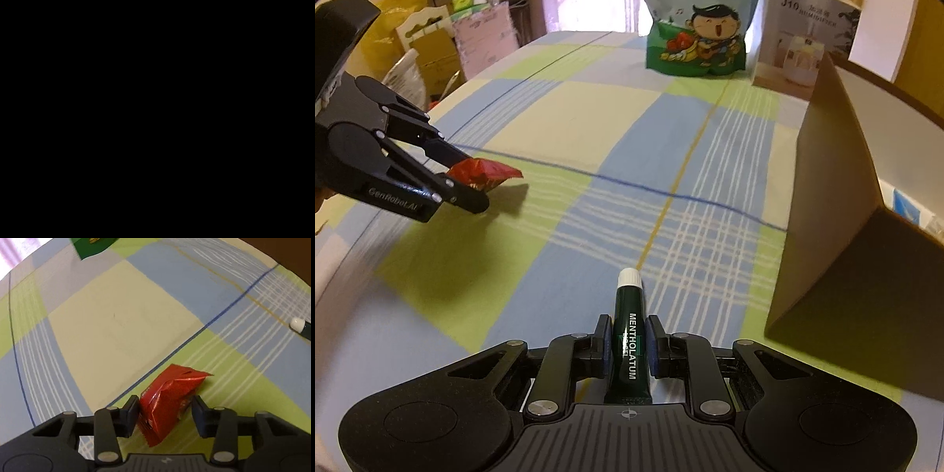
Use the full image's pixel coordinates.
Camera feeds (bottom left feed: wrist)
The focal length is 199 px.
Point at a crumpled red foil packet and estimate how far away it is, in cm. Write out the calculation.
Position in the image: (167, 403)
Opposite edges: (141, 433), (189, 367)
Apparent size = √((189 - 141)² + (433 - 367)²) = 82 px
True size ≈ 6.0 cm
Distance = focal length × true size / apparent size = 199 × 6.0 / 82 = 14.6 cm
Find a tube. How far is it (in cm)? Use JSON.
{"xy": [306, 327], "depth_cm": 17.1}
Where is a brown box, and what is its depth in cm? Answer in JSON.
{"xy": [289, 243], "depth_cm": 19.9}
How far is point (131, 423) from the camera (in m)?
0.110
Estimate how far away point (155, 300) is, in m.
0.228
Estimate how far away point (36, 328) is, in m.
0.237
